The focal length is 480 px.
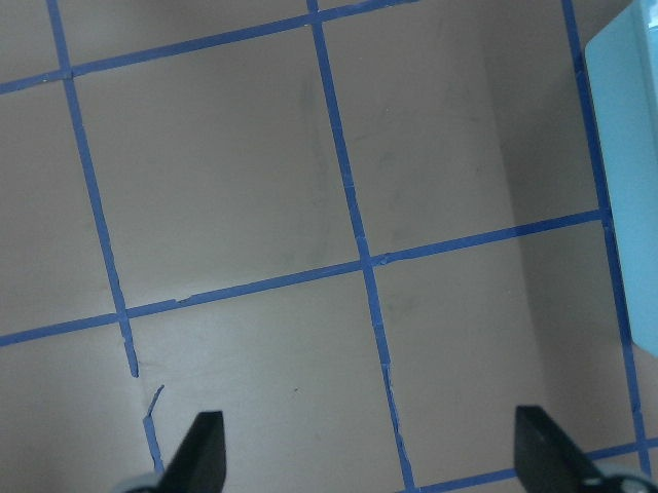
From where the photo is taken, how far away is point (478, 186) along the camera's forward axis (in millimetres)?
460

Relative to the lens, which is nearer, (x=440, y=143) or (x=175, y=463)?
(x=175, y=463)

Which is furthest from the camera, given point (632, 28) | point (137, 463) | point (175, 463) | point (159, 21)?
point (137, 463)

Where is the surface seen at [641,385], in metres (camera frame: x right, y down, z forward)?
(0.309, 0.139, 0.474)

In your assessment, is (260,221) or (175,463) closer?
(175,463)

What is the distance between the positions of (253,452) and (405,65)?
40.8cm

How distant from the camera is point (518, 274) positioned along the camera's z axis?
0.47 m

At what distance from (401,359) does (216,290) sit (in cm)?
19.5

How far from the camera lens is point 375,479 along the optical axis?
0.48m

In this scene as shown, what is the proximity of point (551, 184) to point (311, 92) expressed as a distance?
0.25m

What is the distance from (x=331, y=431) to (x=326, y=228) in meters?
0.20

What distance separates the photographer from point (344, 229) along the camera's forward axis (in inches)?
18.26

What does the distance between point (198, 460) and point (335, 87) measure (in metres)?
0.40

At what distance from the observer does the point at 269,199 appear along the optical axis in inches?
18.19

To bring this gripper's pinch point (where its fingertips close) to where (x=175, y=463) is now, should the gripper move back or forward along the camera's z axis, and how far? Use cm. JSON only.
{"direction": "back", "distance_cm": 4.6}

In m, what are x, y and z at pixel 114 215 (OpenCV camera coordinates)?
(-0.210, -0.031, 0.463)

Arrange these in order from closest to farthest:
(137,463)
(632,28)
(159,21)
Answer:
(632,28) < (159,21) < (137,463)

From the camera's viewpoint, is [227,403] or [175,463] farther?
[227,403]

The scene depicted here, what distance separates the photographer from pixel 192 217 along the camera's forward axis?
463 millimetres

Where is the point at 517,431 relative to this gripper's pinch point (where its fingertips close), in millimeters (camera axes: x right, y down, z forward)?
(44, -2, -17)

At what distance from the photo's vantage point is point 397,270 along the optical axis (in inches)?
18.37

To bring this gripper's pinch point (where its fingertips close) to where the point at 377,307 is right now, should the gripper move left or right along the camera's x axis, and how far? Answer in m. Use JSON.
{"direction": "right", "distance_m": 0.034}

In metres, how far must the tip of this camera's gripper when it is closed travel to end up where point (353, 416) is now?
0.34

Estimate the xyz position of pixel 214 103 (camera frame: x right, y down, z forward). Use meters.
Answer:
(-0.111, -0.137, 0.456)

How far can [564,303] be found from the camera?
469 mm

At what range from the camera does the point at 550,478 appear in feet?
0.40

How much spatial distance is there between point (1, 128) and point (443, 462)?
1.782ft
